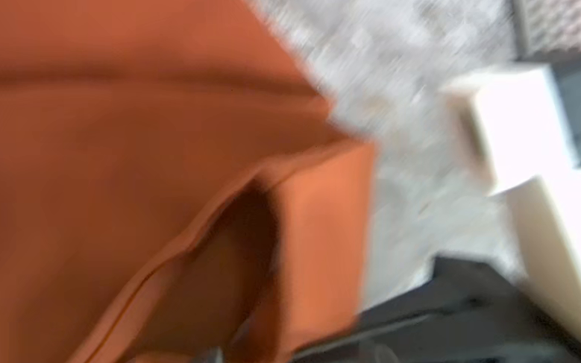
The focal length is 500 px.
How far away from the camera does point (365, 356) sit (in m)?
0.10

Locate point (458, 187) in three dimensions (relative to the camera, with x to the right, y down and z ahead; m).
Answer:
(0.107, 0.002, 0.326)

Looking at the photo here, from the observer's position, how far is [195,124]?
0.595 ft

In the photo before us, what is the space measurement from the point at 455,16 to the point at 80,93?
0.25m

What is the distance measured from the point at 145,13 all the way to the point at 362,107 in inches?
4.97

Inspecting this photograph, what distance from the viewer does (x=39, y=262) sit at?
15.0cm

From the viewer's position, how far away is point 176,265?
17.1cm

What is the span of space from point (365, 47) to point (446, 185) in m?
0.10

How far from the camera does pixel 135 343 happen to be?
0.17 meters

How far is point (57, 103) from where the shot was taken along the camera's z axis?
15.0cm

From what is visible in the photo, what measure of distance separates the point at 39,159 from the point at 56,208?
0.047ft

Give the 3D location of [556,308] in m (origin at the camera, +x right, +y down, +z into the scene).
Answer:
(0.079, 0.034, 0.158)

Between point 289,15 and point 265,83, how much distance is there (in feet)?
0.12

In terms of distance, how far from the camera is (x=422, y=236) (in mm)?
298

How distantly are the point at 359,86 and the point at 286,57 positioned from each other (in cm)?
5.4

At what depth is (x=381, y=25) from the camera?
26.5cm

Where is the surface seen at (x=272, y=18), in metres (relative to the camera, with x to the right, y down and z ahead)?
(-0.008, -0.067, 0.211)

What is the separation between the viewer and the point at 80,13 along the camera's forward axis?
0.15 meters
